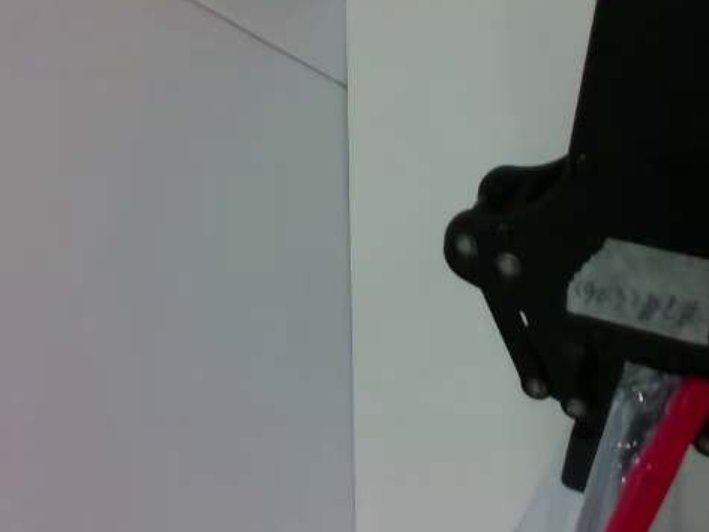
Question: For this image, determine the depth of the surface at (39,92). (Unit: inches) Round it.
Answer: roughly 9 inches

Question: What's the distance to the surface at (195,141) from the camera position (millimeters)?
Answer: roughly 251 millimeters

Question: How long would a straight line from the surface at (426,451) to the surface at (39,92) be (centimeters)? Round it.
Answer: roughly 13 centimeters

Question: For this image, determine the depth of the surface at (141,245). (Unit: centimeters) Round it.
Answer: roughly 23 centimeters

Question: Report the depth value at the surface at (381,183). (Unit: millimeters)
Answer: roughly 266 millimeters

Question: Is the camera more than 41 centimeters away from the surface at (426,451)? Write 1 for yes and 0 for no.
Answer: 0

